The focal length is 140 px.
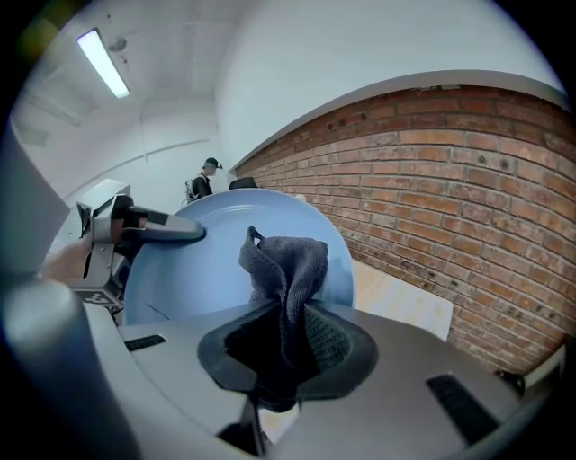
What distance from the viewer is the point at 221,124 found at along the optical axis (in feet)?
6.581

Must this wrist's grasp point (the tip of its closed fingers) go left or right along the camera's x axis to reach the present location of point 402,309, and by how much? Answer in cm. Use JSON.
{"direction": "right", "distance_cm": 37.8}

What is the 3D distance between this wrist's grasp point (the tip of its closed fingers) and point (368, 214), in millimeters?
682

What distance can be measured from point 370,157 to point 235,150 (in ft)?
5.878

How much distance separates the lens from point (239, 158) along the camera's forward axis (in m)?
1.610

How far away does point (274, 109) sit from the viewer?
0.736m

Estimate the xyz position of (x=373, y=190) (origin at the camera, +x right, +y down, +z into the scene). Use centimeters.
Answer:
(40.2, -18.4, 57.4)

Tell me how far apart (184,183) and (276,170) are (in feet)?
7.485

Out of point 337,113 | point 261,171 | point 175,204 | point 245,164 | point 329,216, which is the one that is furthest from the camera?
point 175,204

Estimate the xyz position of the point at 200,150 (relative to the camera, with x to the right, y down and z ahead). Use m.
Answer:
(-1.812, -1.634, 2.286)

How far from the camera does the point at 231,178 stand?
2683 mm

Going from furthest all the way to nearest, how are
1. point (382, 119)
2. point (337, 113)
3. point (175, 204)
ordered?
point (175, 204) → point (337, 113) → point (382, 119)

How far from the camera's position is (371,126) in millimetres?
463

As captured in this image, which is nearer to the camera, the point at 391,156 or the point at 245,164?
the point at 391,156

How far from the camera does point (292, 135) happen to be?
907 mm

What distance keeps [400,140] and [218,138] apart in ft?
10.526

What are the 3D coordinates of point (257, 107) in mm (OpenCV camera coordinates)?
(-250, -1008, 883)

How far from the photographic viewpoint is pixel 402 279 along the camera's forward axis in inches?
21.59

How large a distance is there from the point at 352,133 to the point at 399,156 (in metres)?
0.258

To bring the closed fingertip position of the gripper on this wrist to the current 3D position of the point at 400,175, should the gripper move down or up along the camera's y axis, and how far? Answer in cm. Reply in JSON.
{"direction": "up", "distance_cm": 27.5}

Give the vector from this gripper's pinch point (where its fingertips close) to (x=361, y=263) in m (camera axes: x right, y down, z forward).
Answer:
(0.343, 0.104, 0.469)

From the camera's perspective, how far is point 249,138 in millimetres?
1194

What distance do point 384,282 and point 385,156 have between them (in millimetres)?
521

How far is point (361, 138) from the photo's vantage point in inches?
20.69

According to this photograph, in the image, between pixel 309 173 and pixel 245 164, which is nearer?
pixel 309 173

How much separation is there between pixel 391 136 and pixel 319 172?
46.8 cm
